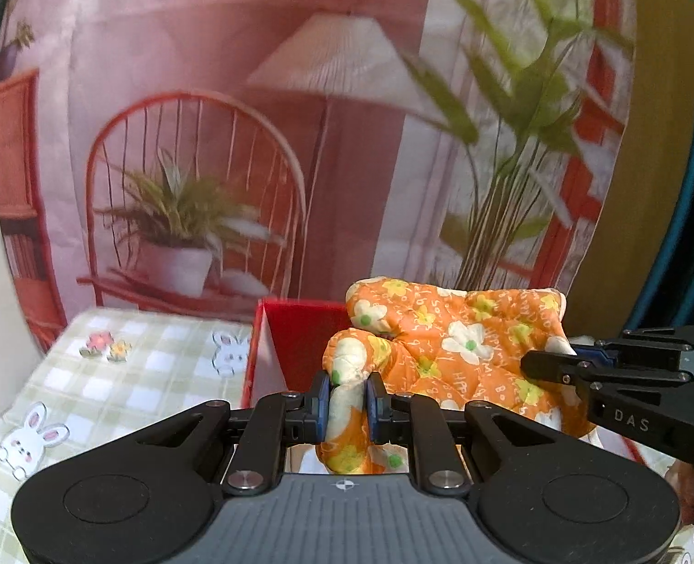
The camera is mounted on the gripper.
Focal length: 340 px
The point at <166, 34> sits 14.0 inches from the camera.
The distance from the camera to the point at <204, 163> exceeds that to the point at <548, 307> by 10.7 inches.
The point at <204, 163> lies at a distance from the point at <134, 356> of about 11.6 inches.
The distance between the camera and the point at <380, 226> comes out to 20.4 inches.
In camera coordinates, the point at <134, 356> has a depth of 14.6 inches.
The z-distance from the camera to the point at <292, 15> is 14.2 inches.
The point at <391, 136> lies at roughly 17.7 inches from the camera.
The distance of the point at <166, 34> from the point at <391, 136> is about 15.1 inches.
